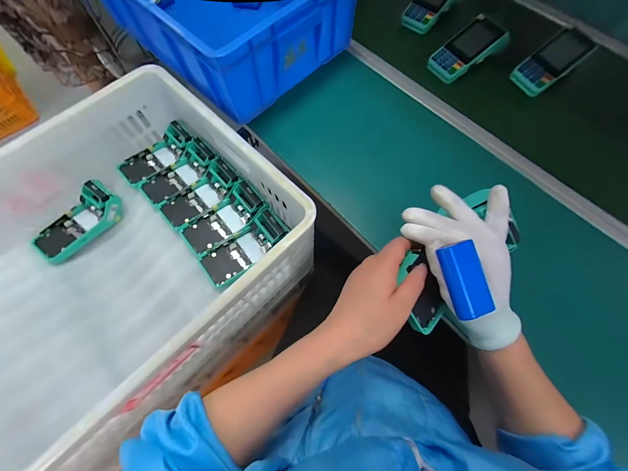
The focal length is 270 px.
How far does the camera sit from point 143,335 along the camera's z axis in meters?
0.494

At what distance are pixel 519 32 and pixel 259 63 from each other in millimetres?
642

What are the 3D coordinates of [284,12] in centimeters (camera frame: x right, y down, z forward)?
(-4.7, -35.9, 43.2)

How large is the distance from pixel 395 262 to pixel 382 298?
40 millimetres

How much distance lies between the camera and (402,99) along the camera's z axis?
0.627 meters

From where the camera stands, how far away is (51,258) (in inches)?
20.93

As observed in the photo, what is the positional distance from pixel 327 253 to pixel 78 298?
58.0 centimetres

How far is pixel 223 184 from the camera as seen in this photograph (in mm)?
560

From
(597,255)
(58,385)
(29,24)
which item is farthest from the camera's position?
(29,24)

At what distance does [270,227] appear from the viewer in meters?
0.522

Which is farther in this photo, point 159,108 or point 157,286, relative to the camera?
point 159,108

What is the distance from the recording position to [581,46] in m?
0.525

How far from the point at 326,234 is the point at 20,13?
143.0 centimetres

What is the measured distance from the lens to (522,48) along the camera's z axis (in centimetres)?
60.5

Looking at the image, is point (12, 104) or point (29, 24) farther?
point (12, 104)

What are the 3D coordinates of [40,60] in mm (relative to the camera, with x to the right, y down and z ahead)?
(-1177, -752, 1154)

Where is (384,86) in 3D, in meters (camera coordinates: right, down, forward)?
(0.167, -0.352, 0.633)

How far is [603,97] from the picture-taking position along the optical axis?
0.498 metres

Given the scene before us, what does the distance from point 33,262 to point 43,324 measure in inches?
5.08

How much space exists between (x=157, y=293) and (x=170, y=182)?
0.236 m

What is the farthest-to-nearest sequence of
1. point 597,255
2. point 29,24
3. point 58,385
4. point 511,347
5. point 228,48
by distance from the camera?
point 29,24 > point 597,255 > point 58,385 > point 228,48 > point 511,347

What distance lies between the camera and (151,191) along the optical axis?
22.31 inches

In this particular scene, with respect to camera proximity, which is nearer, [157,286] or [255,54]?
[255,54]
